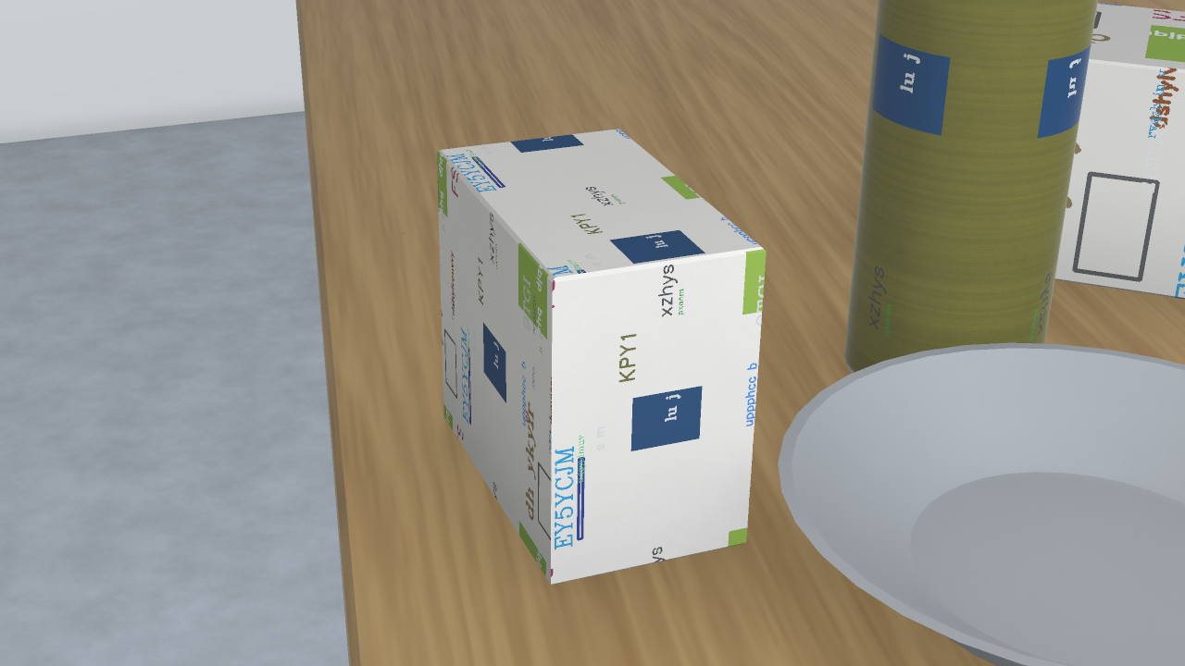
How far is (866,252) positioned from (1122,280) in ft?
0.394

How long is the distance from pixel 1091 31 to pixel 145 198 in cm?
235.9

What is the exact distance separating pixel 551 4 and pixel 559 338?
0.488 m

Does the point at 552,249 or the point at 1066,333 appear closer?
the point at 552,249

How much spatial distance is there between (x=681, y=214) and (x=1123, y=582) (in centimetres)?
12.7

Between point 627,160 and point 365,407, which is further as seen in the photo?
point 365,407

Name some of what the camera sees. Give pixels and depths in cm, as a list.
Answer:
- box (599, 349): 34.4 cm

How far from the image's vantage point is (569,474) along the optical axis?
354 millimetres

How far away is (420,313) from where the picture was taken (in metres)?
0.490

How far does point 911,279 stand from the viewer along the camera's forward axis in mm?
422

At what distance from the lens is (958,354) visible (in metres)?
0.419

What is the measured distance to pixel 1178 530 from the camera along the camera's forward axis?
383 mm

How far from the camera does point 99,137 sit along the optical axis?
2855 millimetres

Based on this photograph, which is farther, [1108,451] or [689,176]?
[689,176]

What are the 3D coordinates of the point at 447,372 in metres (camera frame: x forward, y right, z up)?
(0.422, -0.037, -0.010)

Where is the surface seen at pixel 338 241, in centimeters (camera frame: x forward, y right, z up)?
(53.6, -8.3, 3.0)

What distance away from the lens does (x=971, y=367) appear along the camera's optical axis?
418 millimetres

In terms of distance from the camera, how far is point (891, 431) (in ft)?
1.316
